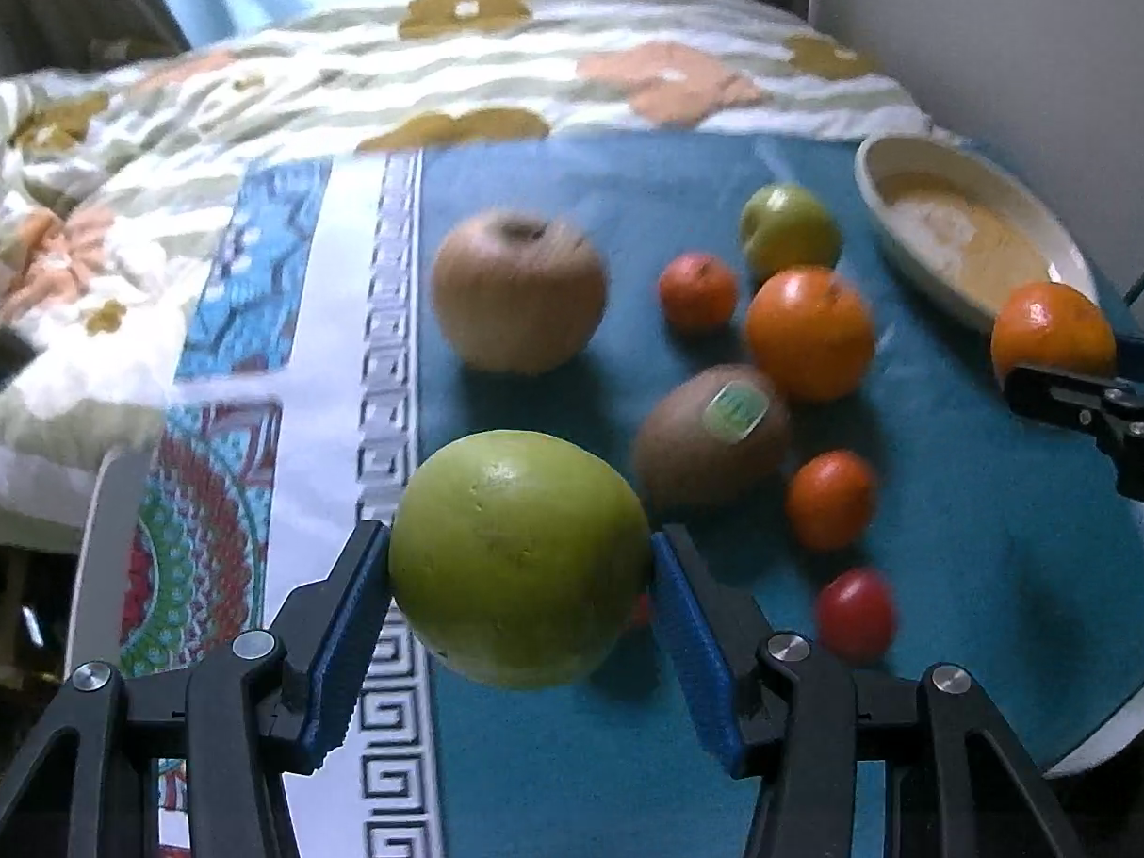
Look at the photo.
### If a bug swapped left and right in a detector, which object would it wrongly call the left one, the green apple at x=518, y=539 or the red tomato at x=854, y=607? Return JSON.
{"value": "the red tomato"}

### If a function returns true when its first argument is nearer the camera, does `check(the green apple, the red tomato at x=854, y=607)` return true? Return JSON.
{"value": "yes"}

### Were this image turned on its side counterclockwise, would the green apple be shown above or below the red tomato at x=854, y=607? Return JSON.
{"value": "below"}

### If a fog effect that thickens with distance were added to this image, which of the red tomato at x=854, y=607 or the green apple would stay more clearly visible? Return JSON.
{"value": "the green apple"}

